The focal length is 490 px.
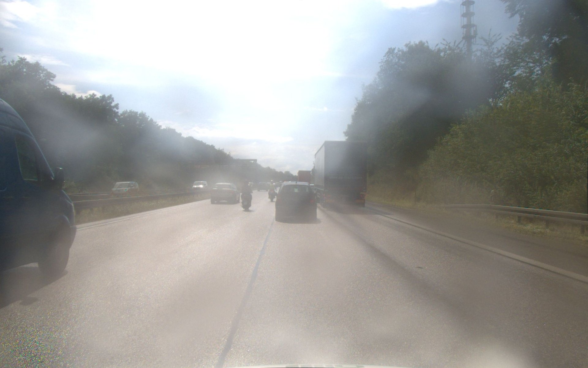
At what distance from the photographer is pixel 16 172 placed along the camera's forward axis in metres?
6.77

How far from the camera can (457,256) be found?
34.6 ft

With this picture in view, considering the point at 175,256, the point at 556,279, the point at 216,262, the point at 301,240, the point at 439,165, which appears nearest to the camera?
the point at 556,279

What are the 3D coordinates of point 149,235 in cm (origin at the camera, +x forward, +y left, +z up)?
(1424, 430, -150)

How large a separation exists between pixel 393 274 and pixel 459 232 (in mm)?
8500

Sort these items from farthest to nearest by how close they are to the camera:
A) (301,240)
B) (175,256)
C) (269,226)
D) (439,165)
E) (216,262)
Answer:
(439,165), (269,226), (301,240), (175,256), (216,262)

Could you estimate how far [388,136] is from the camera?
52444 millimetres

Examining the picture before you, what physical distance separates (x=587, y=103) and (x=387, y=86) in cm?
4016

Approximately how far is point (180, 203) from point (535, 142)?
22454 millimetres

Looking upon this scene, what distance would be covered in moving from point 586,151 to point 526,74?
3086 centimetres

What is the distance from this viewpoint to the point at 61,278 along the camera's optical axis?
7934 millimetres

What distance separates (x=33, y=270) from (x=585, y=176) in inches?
764

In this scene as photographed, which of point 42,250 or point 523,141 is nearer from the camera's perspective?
point 42,250

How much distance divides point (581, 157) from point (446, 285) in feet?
48.9

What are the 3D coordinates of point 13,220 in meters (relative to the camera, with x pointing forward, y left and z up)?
(6.69, 3.86, -0.51)

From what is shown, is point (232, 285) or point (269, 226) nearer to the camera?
point (232, 285)

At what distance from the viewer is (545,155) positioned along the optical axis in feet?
73.8

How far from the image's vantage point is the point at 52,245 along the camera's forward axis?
773cm

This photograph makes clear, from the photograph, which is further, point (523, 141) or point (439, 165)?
point (439, 165)

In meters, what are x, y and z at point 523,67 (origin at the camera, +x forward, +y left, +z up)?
(44.05, -20.04, 9.58)

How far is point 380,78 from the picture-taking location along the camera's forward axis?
64065 mm

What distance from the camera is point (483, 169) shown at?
29659 mm

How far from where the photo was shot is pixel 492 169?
27.1 metres
